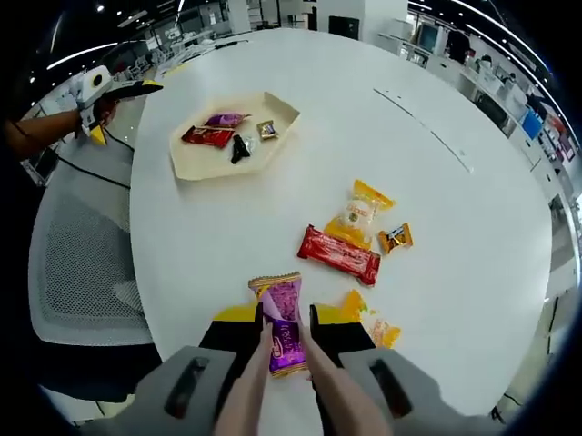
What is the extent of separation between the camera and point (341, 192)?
0.23 meters

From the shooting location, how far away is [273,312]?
0.12 m

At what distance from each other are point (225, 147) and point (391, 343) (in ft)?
1.08

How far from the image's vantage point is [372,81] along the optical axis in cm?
38.6

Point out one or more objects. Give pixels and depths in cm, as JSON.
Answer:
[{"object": "purple snack packet", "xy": [282, 325], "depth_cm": 10.8}, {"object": "white table", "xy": [436, 227], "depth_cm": 19.7}, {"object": "yellow packet", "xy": [361, 211], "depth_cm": 19.1}, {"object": "beige hexagonal tray", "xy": [273, 104], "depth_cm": 29.1}, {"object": "small dark-and-gold sweet", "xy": [395, 238], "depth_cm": 18.6}, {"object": "small brown sweet", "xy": [266, 129], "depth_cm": 27.0}]

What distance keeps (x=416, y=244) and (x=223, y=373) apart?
0.741 feet

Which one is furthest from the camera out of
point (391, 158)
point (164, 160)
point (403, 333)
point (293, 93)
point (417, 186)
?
point (293, 93)

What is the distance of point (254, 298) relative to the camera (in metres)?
0.18

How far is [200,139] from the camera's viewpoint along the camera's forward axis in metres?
0.27

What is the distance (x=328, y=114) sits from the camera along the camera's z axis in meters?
0.30

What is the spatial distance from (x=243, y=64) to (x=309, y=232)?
66.0 cm

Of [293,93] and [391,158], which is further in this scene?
[293,93]

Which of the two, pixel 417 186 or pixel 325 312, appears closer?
pixel 325 312

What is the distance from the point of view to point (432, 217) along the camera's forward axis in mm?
203

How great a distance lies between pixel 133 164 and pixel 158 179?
0.413ft

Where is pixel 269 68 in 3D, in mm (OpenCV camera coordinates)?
(-57, -453, 440)

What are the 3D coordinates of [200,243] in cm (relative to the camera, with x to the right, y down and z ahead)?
(-10.4, 2.8, 20.8)

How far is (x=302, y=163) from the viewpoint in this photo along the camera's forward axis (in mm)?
251
